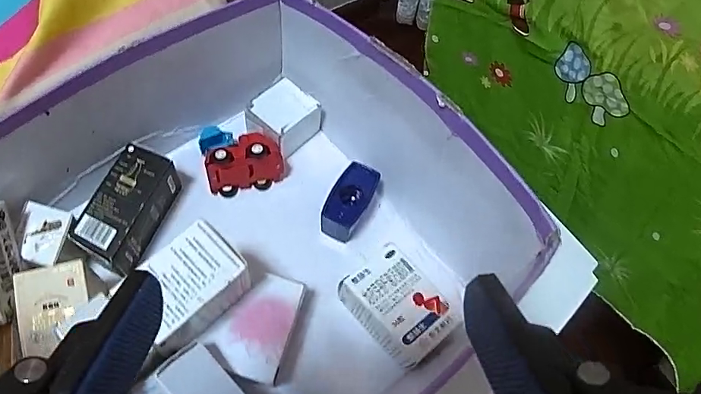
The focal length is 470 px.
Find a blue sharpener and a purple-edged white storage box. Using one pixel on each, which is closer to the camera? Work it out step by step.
Blue sharpener: pixel (349, 200), depth ≈ 31.6 cm
Purple-edged white storage box: pixel (490, 162), depth ≈ 24.0 cm
Depths: 24.0 < 31.6
Closer to the camera: purple-edged white storage box
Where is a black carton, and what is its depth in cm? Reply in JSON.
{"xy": [125, 208], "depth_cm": 28.3}
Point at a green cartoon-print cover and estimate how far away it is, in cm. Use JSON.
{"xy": [687, 102], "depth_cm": 32.0}
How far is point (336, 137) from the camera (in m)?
0.358
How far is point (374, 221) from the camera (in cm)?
33.0
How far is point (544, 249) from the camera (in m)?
0.215
